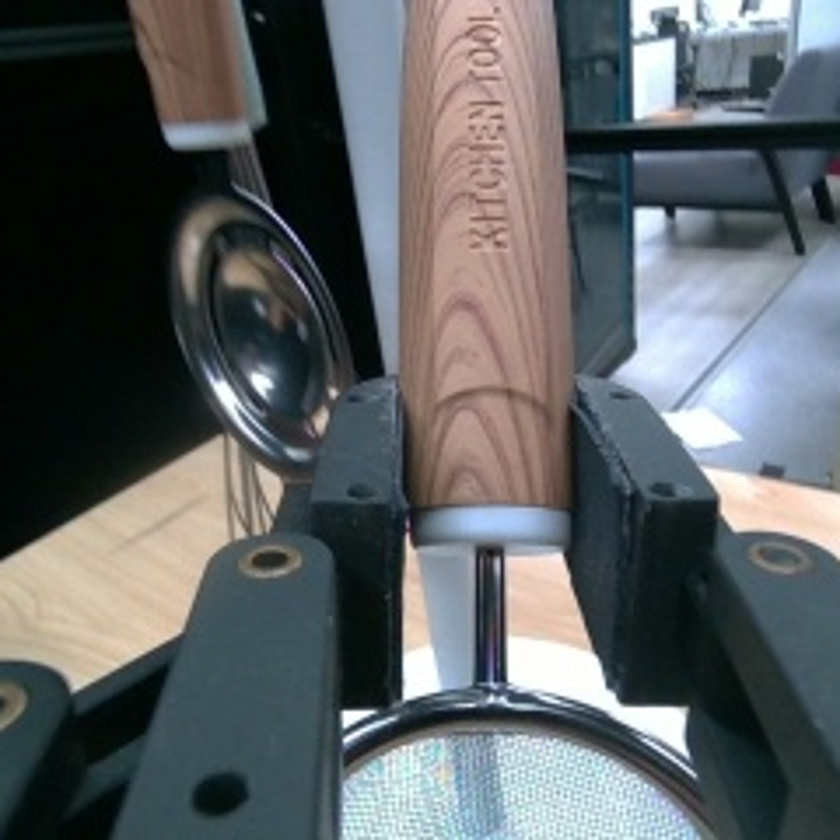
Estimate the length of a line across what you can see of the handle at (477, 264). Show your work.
Real size ≈ 2.3 cm
Edge pixels: (404, 264), (568, 264)
Size in the image = 568 - 404 = 164 px
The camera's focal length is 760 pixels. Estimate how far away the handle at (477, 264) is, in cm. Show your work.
Depth = focal length * real size / size in the image = 760 * 2.3 / 164 = 10.7 cm
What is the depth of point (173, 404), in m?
1.406
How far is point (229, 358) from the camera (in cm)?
19.1
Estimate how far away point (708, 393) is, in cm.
204.2
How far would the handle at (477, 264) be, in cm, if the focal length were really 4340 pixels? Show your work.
Depth = focal length * real size / size in the image = 4340 * 2.3 / 164 = 60.9 cm
